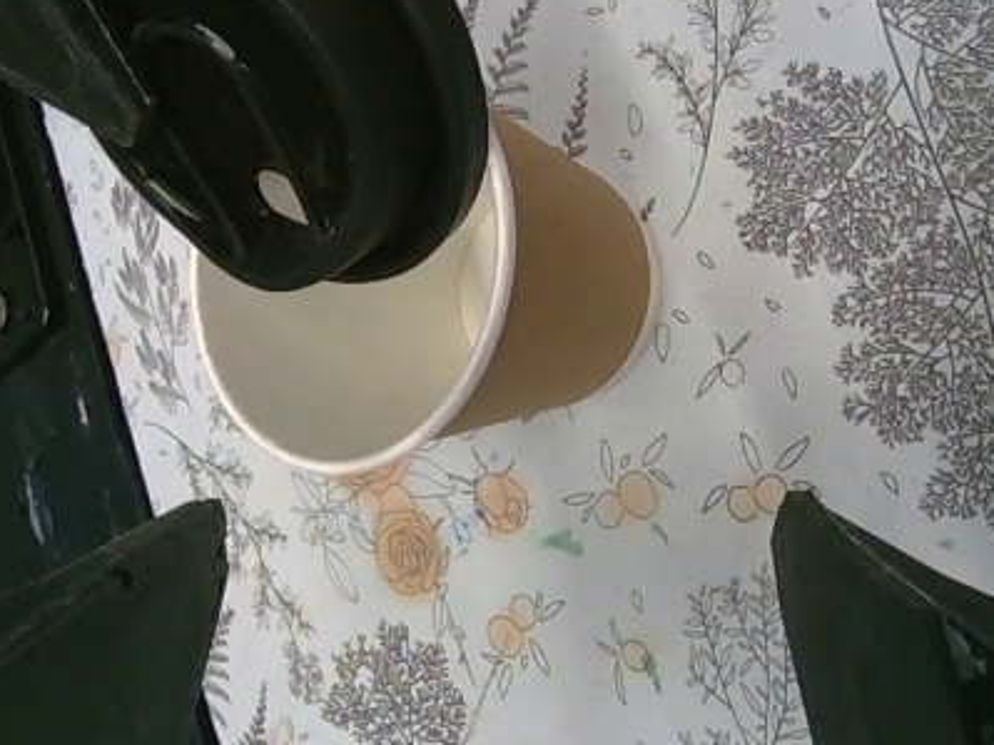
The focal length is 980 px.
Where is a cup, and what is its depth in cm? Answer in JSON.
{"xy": [526, 312], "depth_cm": 19.2}
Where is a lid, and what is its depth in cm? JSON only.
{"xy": [285, 18], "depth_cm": 14.6}
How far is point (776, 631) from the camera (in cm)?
24.0
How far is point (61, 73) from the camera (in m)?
0.16
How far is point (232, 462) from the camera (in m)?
0.35
